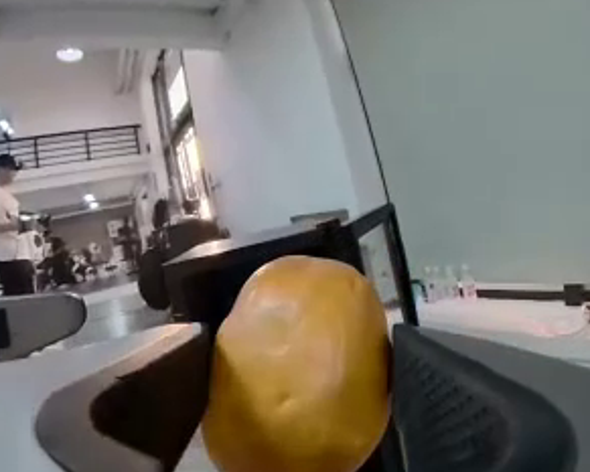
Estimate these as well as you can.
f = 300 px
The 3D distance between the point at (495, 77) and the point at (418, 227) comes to 3.0 ft.
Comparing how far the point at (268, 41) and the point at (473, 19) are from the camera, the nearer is the point at (473, 19).
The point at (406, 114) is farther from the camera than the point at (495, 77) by 1.5 ft.
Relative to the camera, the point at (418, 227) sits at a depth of 5.8 ft.
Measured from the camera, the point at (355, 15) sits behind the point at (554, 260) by 1.4 ft.
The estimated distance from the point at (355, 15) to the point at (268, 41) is 2.5 ft.
